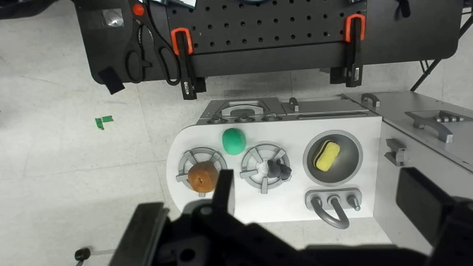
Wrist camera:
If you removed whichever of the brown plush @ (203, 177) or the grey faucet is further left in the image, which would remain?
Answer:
the grey faucet
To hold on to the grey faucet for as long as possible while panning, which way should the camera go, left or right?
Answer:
right
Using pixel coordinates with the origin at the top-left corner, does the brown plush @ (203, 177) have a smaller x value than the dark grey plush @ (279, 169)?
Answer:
yes
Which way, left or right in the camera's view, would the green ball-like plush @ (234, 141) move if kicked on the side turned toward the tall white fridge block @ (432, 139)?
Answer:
left
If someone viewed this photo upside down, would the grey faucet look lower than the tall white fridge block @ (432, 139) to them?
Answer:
no
